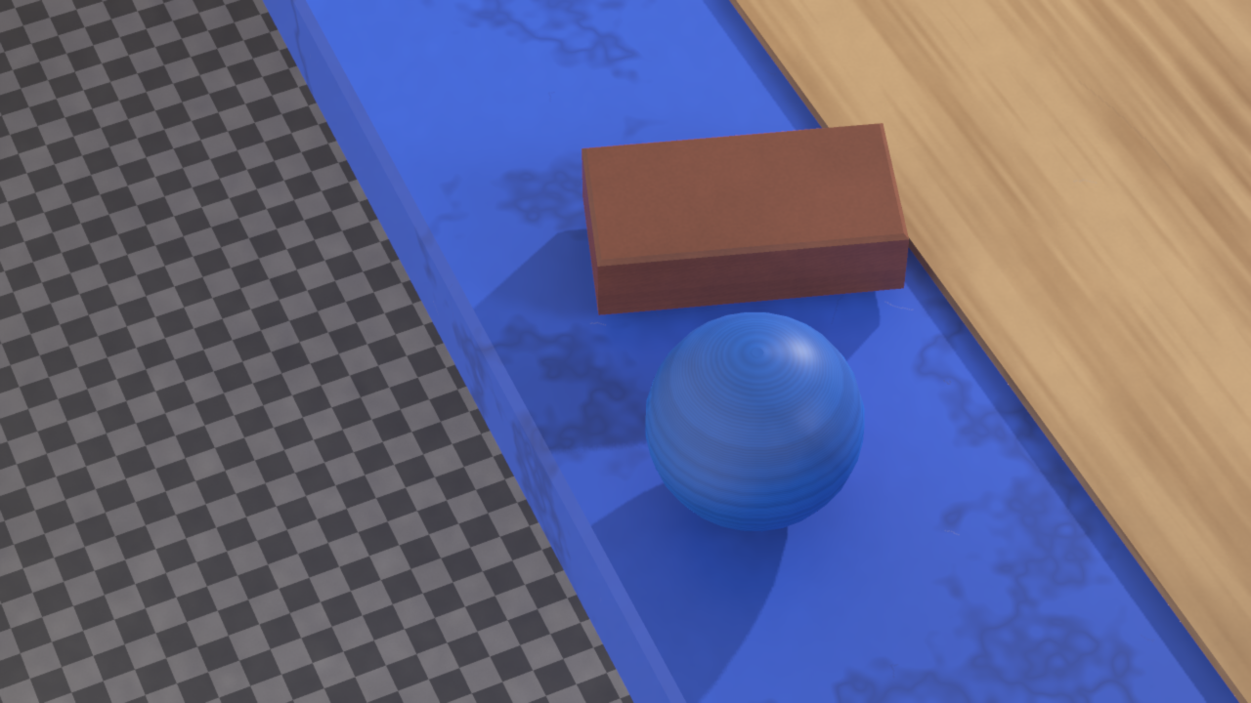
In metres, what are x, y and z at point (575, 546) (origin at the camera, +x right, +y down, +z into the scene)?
(-0.009, 0.037, 0.565)

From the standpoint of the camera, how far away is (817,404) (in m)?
0.530

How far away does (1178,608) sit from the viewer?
0.541 metres

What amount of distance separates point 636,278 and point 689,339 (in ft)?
0.127

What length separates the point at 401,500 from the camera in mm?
1472

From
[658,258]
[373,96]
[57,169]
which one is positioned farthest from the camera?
[57,169]

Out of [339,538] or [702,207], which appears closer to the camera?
[702,207]

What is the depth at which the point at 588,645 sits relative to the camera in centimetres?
141.8

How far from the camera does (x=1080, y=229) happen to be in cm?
59.8

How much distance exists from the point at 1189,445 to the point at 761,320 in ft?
0.290

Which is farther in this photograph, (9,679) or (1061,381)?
(9,679)

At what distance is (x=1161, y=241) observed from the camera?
23.46 inches

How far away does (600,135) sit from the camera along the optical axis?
0.619 metres

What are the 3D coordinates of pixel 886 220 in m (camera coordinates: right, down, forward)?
(0.050, -0.025, 0.578)

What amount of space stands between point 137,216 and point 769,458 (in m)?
1.103

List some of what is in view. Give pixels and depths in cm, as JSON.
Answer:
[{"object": "ball", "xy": [754, 421], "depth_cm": 52.7}]

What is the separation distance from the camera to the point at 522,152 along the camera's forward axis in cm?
61.6

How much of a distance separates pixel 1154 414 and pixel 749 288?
0.081m
